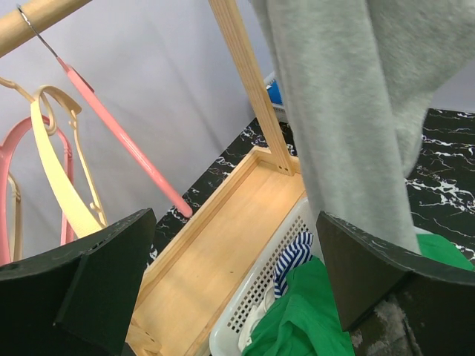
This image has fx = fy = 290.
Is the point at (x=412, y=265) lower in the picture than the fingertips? Yes.
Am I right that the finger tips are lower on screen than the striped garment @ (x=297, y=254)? No.
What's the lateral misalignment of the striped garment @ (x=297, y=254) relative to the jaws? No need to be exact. Around 4in right.
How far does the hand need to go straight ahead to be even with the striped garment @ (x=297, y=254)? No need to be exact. Close to 6in.
